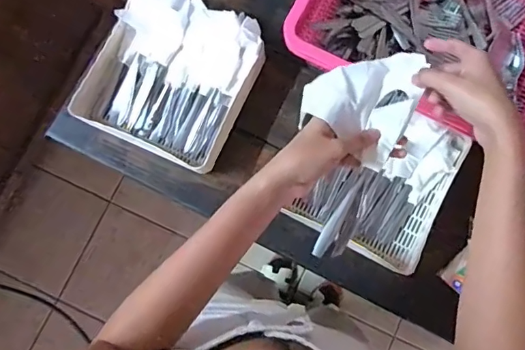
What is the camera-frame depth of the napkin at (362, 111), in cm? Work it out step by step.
Edges: (422, 55), (361, 162)
Actual span across the line of sight ≈ 12.4 cm
Apparent span = √((422 - 361)² + (162 - 55)²) = 123 px
Focal length ≈ 480 px
Distance from the camera = focal length × actual span / apparent span = 480 × 12.4 / 123 = 48.4 cm
